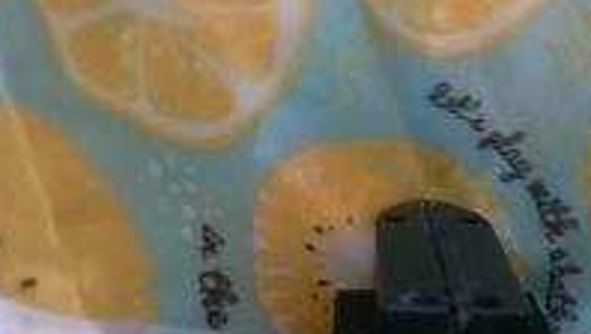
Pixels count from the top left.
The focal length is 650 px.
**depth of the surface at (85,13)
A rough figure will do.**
Its depth is about 11cm.

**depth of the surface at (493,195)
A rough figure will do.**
Its depth is about 12cm.

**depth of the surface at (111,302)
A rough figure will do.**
Its depth is about 11cm.

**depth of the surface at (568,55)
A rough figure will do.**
Its depth is about 11cm.

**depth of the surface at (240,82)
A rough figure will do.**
Its depth is about 11cm.

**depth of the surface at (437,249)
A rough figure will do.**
Its depth is about 9cm.

